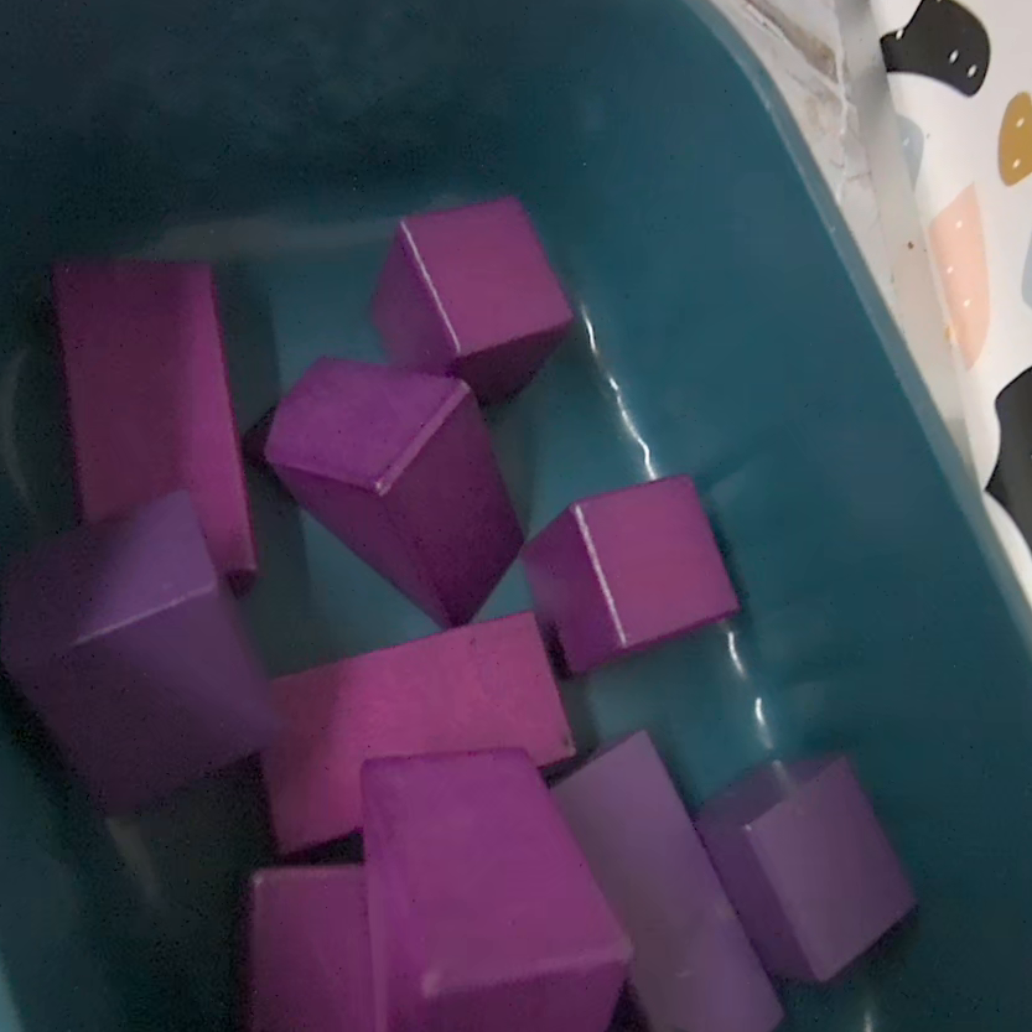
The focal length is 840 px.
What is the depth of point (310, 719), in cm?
14.5
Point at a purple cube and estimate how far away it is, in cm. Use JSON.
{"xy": [470, 297], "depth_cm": 16.4}
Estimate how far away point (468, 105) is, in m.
0.172
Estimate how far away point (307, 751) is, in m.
0.144
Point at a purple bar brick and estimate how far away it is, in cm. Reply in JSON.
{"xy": [378, 442], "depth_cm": 15.3}
